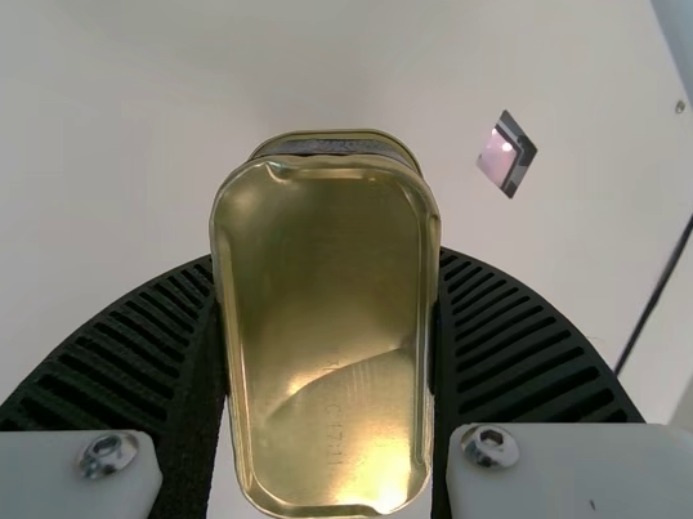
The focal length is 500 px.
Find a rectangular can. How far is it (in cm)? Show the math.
Position in the image: (326, 222)
Endpoints: (224, 328), (429, 322)
Size in the image = sqrt((429 - 224)**2 + (328 - 322)**2) = 205 px
Actual size ~ 4.5 cm
Depth = focal length * actual size / size in the image = 500 * 4.5 / 205 = 11.0 cm
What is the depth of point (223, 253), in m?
0.107
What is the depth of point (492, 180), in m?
0.424
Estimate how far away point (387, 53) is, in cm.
32.8
